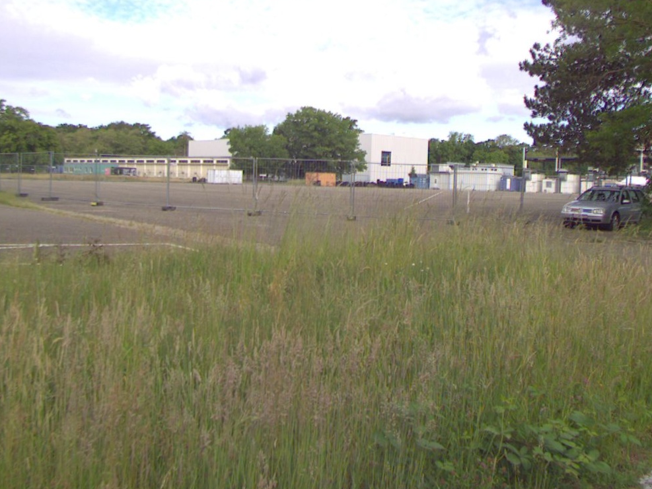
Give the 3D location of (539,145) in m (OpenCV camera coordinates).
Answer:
(8.95, -4.05, 27.64)

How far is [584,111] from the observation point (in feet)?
95.1

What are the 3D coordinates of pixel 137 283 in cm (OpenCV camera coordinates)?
(-163, 32, 565)

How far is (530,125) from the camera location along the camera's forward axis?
88.2 feet

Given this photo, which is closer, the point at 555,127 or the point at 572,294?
the point at 572,294

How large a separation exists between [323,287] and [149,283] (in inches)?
63.0

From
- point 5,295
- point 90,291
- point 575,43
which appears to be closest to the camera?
point 5,295

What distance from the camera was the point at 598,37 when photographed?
25183mm

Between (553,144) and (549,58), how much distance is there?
3696 mm

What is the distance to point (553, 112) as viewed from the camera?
1052 inches

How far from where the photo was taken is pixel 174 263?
257 inches

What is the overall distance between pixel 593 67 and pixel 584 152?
132 inches

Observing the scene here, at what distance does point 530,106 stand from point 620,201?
8226mm

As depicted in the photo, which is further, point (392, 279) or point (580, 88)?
point (580, 88)

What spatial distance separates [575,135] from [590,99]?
1.57m

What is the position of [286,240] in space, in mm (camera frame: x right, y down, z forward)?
(-361, -39, 5976)

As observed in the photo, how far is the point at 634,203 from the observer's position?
2305cm

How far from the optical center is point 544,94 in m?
26.8

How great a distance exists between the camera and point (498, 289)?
570 centimetres

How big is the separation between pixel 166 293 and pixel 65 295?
43.2 inches

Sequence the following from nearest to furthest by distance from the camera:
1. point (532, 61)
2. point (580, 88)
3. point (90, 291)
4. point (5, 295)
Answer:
point (5, 295) → point (90, 291) → point (580, 88) → point (532, 61)

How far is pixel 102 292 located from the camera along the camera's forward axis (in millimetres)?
5078

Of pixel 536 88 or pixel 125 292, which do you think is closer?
pixel 125 292
